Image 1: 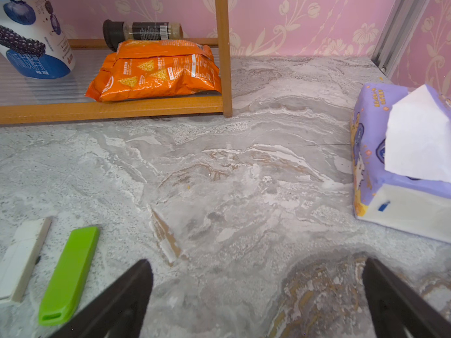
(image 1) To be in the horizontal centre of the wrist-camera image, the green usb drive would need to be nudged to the right.
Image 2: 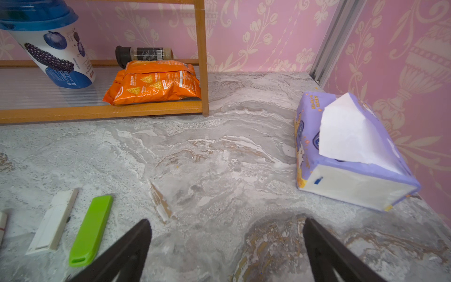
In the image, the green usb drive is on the left.
